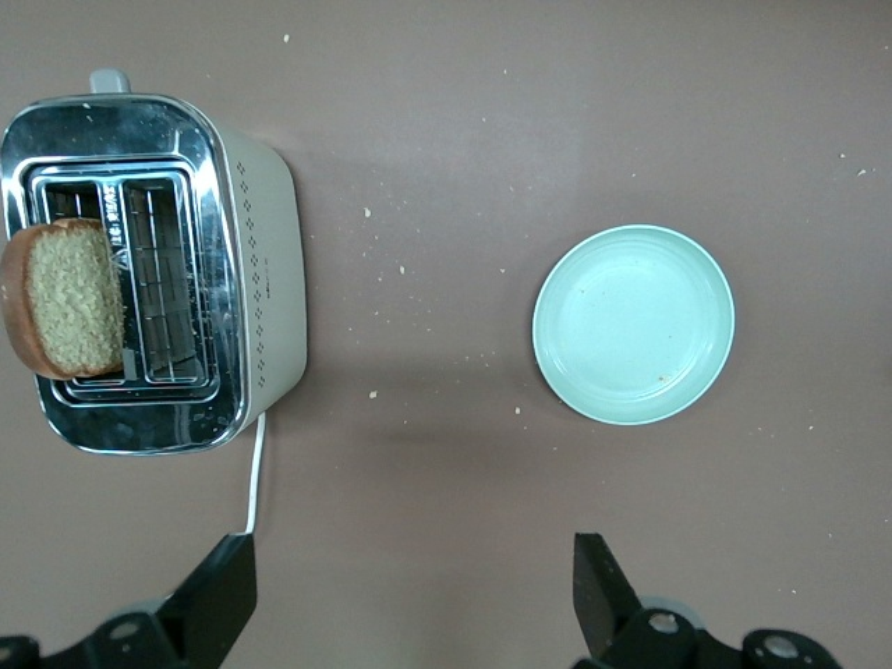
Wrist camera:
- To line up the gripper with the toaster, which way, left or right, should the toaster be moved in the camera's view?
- right
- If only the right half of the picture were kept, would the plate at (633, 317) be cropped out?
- no
